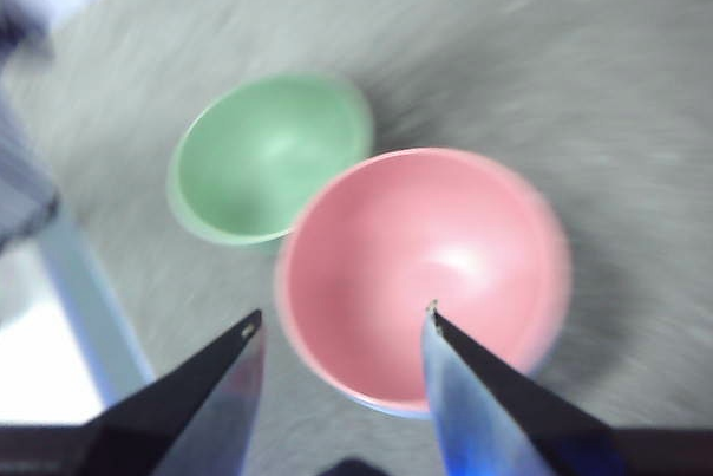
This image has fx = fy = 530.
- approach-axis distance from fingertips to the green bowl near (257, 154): 13.2 inches.
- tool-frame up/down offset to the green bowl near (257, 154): Down by 1.6 inches.
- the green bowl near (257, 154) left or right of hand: Left.
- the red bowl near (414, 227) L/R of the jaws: Right.
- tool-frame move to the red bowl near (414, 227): Right by 1.9 inches; down by 2.4 inches; forward by 8.5 inches.
